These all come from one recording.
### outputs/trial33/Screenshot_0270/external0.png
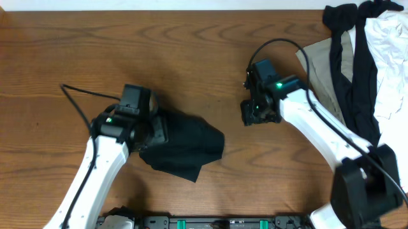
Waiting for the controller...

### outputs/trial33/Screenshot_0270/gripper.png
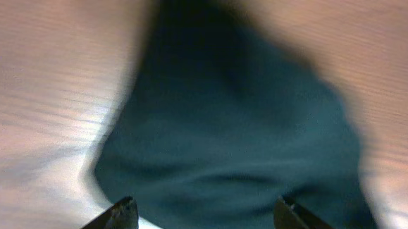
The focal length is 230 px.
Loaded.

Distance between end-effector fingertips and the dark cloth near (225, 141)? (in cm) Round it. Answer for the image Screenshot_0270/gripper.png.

Approximately 12 centimeters.

